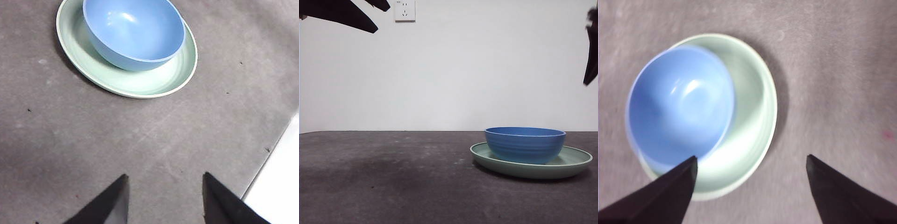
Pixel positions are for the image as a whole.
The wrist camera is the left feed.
sideways move to the bowl @ (132,23): 53 mm left
the bowl @ (132,23) forward separation from the gripper tips along the gripper's pointing direction: 345 mm
gripper line to the bowl @ (132,23), vertical (wrist cam): 49 mm up
